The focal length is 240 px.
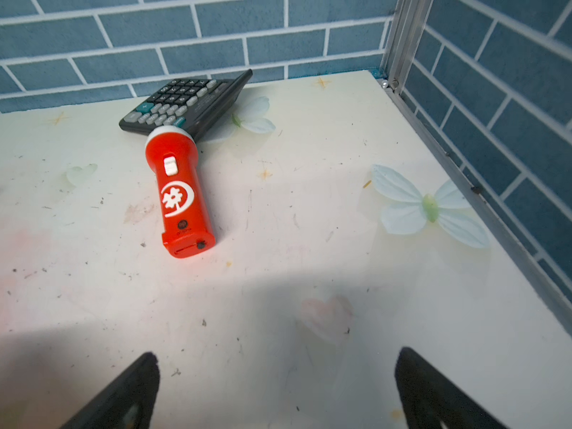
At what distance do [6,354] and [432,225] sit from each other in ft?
1.124

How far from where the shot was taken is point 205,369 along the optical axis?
0.492ft

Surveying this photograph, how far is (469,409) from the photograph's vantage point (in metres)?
0.068

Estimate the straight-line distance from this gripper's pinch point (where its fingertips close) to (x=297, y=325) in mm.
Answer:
79

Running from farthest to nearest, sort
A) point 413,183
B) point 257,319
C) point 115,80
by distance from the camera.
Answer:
point 115,80
point 413,183
point 257,319

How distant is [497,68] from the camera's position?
0.273m

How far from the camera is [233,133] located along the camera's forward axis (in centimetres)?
30.2

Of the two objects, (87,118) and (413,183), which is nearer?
(413,183)

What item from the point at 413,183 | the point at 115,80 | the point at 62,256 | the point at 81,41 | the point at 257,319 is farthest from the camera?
the point at 115,80

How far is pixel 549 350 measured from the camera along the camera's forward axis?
0.546 feet

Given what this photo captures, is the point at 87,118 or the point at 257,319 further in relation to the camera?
the point at 87,118

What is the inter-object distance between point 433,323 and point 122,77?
18.54 inches

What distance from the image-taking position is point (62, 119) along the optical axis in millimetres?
330

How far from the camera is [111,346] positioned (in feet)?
0.510

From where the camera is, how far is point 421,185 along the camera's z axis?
0.255 m

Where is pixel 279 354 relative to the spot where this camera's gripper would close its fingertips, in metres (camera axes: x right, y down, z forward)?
(0.002, 0.033, 0.063)

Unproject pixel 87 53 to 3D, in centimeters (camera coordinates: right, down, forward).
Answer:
(-27.9, -21.1, 32.3)

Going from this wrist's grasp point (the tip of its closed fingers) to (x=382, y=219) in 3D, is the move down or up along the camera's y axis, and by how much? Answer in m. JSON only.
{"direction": "up", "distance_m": 0.048}

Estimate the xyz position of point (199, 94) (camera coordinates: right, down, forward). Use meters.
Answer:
(-0.109, -0.140, 0.297)

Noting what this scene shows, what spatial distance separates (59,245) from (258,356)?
20.3cm

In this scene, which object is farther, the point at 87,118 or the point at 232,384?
the point at 87,118

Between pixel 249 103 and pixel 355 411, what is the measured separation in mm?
342

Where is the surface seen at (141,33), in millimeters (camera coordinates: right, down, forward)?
(-197, -230, 320)

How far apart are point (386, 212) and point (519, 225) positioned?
0.149 m

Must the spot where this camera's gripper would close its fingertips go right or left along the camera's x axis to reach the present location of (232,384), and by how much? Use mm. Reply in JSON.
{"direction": "left", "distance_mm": 27}

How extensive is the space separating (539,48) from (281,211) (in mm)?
266

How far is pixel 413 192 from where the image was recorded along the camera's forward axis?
0.248 m
